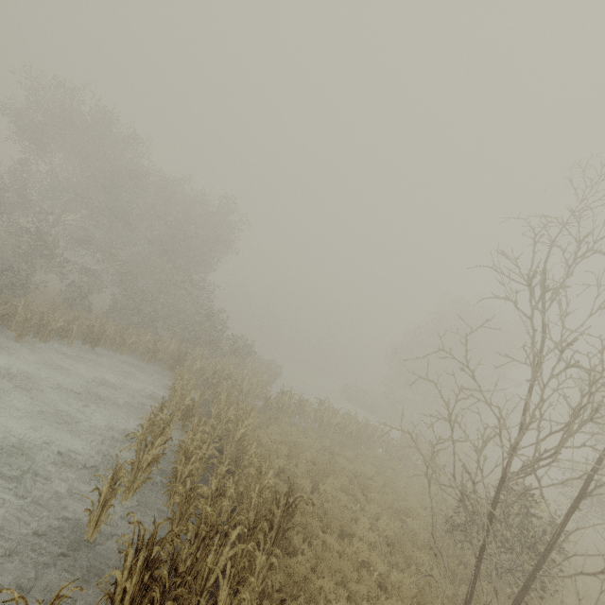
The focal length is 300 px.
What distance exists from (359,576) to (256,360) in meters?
22.9

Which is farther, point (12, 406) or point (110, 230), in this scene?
point (110, 230)

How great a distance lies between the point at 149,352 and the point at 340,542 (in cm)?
1568

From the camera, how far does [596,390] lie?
19.4 feet

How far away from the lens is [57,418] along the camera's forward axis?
9.38 m

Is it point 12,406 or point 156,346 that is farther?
point 156,346

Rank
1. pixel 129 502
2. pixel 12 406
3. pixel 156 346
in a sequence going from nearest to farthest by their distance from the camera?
pixel 129 502
pixel 12 406
pixel 156 346

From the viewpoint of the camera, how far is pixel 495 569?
953 centimetres

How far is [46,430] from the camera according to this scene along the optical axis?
28.1 ft

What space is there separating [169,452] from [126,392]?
505 cm

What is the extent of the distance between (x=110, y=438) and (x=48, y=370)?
228 inches

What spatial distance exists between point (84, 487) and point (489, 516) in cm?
927

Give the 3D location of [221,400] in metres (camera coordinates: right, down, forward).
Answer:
(-3.29, 3.98, 12.30)

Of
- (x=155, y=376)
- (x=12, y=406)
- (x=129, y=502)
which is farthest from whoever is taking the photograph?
(x=155, y=376)

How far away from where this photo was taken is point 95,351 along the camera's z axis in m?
17.7

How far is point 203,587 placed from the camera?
4738mm

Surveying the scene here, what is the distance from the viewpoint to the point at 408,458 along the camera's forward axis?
18.7 metres

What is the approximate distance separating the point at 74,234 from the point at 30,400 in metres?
24.3

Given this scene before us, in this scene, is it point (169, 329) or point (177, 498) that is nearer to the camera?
point (177, 498)

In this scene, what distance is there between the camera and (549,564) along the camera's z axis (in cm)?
912
